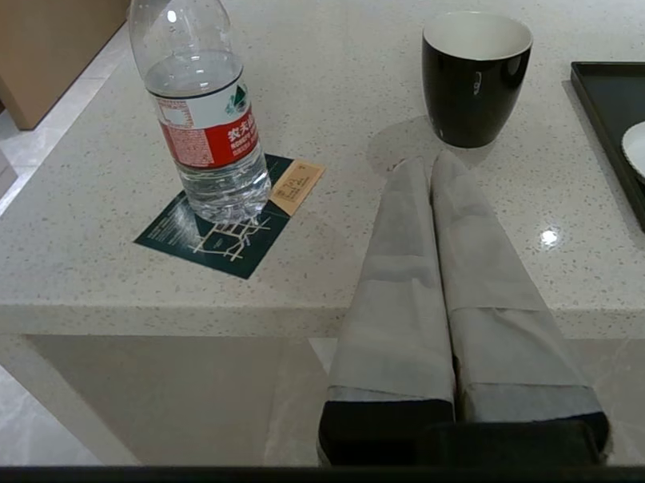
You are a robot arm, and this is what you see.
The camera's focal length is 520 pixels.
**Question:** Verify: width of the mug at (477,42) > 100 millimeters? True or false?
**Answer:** false

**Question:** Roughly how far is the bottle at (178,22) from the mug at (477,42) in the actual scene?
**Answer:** 269 millimeters

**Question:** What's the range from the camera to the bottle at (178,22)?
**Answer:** 298 millimeters

